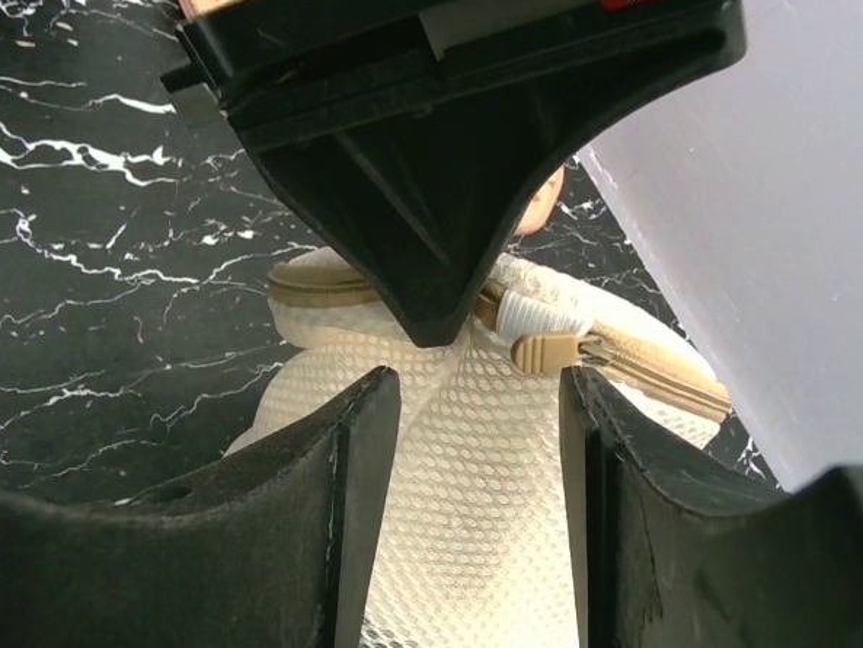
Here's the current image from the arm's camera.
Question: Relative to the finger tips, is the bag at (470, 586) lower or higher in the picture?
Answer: lower

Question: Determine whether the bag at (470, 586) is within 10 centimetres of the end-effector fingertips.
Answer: yes

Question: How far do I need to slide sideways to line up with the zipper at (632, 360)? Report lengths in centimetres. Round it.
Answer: right 4

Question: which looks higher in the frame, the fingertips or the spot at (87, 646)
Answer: the fingertips

